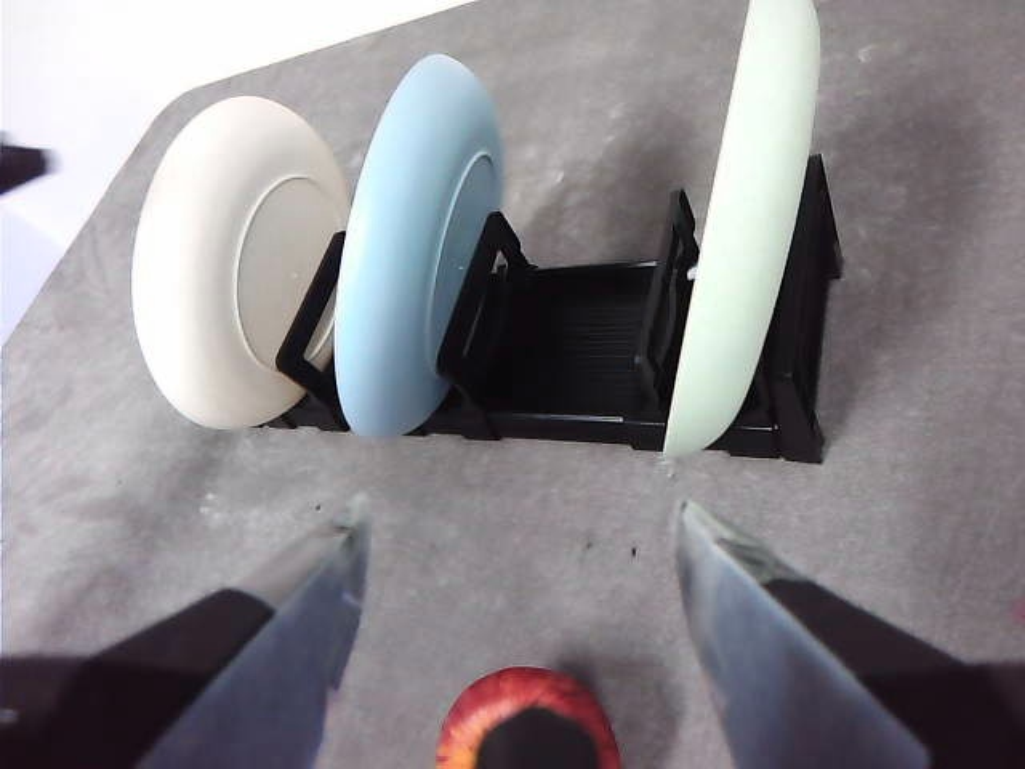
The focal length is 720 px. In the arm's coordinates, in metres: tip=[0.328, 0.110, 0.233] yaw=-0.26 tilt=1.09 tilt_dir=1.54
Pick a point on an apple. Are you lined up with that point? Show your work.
Apple: at (527, 720)
Spot straight below the gripper: (741, 759)
Gap right in the image: about -0.068 m
Gap up in the image: about 0.008 m
Image right, in the arm's axes = (cos(yaw), sin(yaw)) = (cos(-0.26), sin(-0.26)) = (0.966, -0.257)
Image up, in the arm's axes = (-sin(yaw), cos(yaw)) = (0.257, 0.966)
Move = gap right * image right + gap up * image up = -0.068 * (0.966, -0.257) + 0.008 * (0.257, 0.966) = (-0.064, 0.025) m
Target = tip + move = (0.328, 0.110) + (-0.064, 0.025) = (0.264, 0.135) m
Distance to move = sqrt((-0.064)^2 + 0.025^2) = 0.069 m
Lined up (within 0.02 m)? 0.069 >= 0.02, so no
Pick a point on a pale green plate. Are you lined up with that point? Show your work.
Pale green plate: at (747, 207)
Spot straight below the gripper: (741, 759)
Gap right in the image: about 0.054 m
Gap up in the image: about 0.109 m
Image right, in the arm's axes = (cos(yaw), sin(yaw)) = (cos(-0.26), sin(-0.26)) = (0.966, -0.257)
Image up, in the arm's axes = (-sin(yaw), cos(yaw)) = (0.257, 0.966)
Move = gap right * image right + gap up * image up = 0.054 * (0.966, -0.257) + 0.109 * (0.257, 0.966) = (0.080, 0.091) m
Target = tip + move = (0.328, 0.110) + (0.080, 0.091) = (0.408, 0.201) m
Distance to move = sqrt(0.080^2 + 0.091^2) = 0.121 m
Lined up (within 0.02 m)? 0.121 >= 0.02, so no
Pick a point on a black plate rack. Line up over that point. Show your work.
Black plate rack: at (578, 345)
Spot straight below the gripper: (741, 759)
Gap right in the image: about -0.052 m
Gap up in the image: about 0.222 m
Image right, in the arm's axes = (cos(yaw), sin(yaw)) = (cos(-0.26), sin(-0.26)) = (0.966, -0.257)
Image up, in the arm's axes = (-sin(yaw), cos(yaw)) = (0.257, 0.966)
Move = gap right * image right + gap up * image up = -0.052 * (0.966, -0.257) + 0.222 * (0.257, 0.966) = (0.007, 0.228) m
Target = tip + move = (0.328, 0.110) + (0.007, 0.228) = (0.335, 0.338) m
Distance to move = sqrt(0.007^2 + 0.228^2) = 0.228 m
Lined up before the move (within 0.02 m)? 0.228 >= 0.02, so no
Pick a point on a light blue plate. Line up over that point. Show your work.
Light blue plate: at (420, 241)
Spot straight below the gripper: (741, 759)
Gap right in the image: about -0.074 m
Gap up in the image: about 0.174 m
Image right, in the arm's axes = (cos(yaw), sin(yaw)) = (cos(-0.26), sin(-0.26)) = (0.966, -0.257)
Image up, in the arm's axes = (-sin(yaw), cos(yaw)) = (0.257, 0.966)
Move = gap right * image right + gap up * image up = -0.074 * (0.966, -0.257) + 0.174 * (0.257, 0.966) = (-0.027, 0.187) m
Target = tip + move = (0.328, 0.110) + (-0.027, 0.187) = (0.301, 0.297) m
Distance to move = sqrt((-0.027)^2 + 0.187^2) = 0.189 m
Lined up before the move (within 0.02 m)? 0.189 >= 0.02, so no
